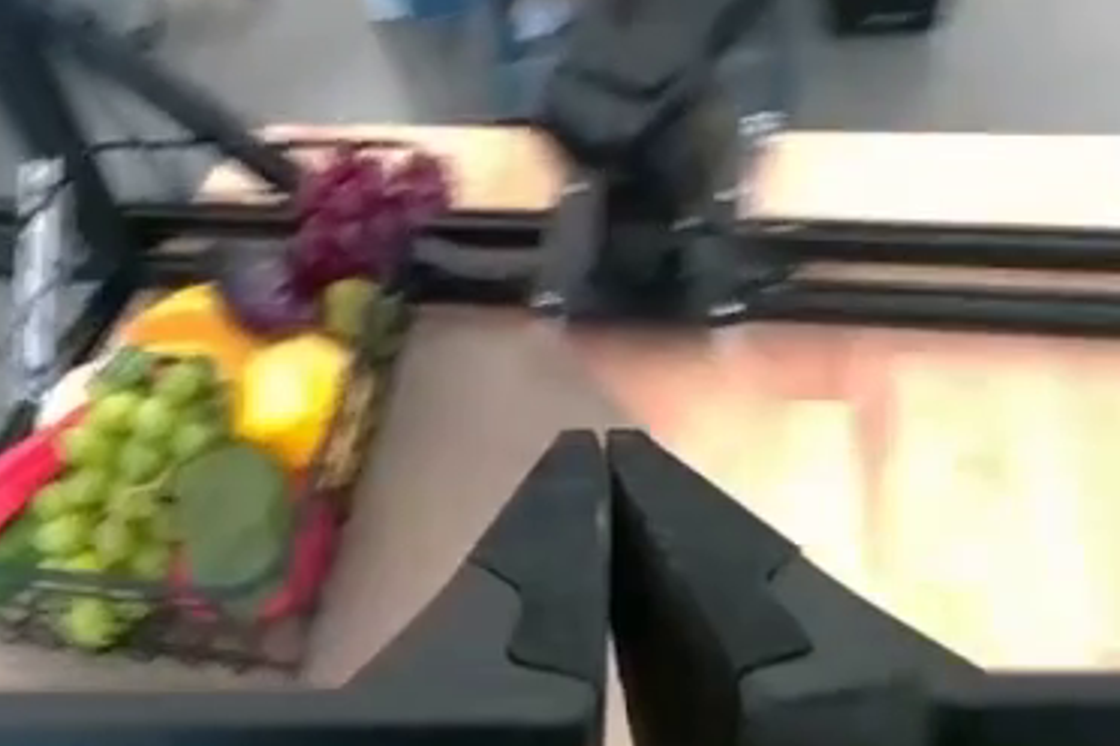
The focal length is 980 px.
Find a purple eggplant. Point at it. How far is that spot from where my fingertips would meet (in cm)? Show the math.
Where the fingertips would meet: at (593, 478), depth: about 10.9 cm
Purple eggplant: at (275, 311), depth: about 49.6 cm
Forward = object depth - fingertip depth = 49.6 - 10.9 = 38.7 cm
Right of the fingertips: about -12.4 cm
Down from the fingertips: about -1.9 cm
Distance = sqrt(forward^2 + right^2 + down^2) = sqrt(38.7^2 + (-12.4)^2 + (-1.9)^2) = 40.7 cm
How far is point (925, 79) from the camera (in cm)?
218.7
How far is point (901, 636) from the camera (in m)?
0.062
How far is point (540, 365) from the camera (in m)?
0.580
